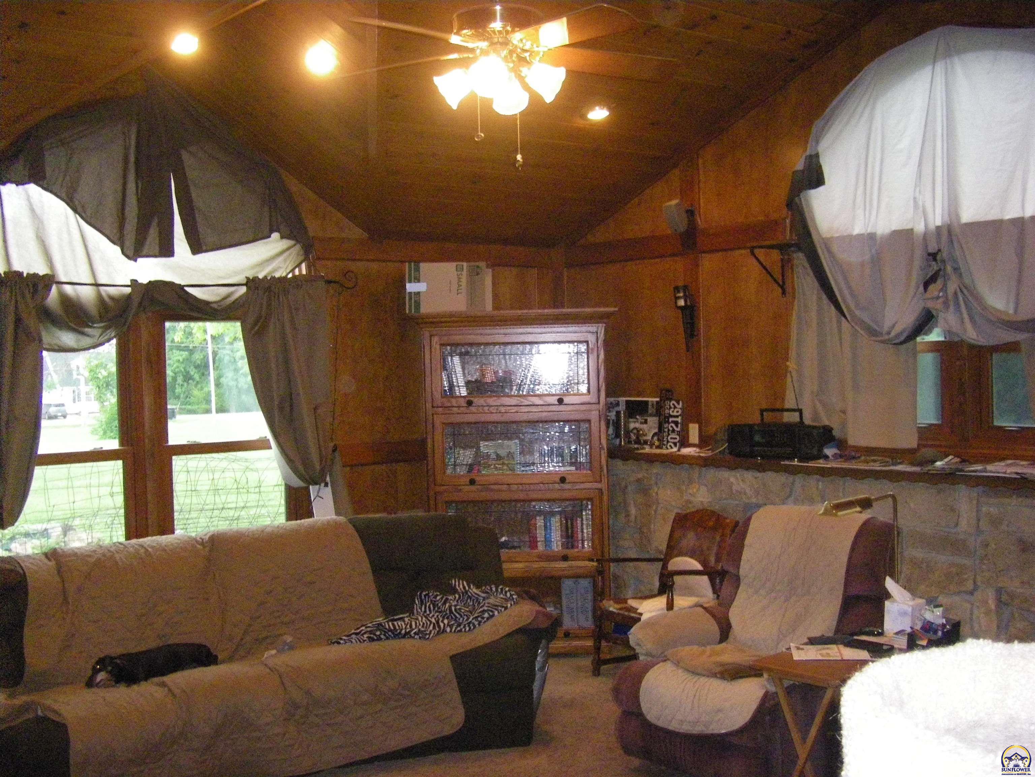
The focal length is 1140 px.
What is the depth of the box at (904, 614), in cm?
417.0
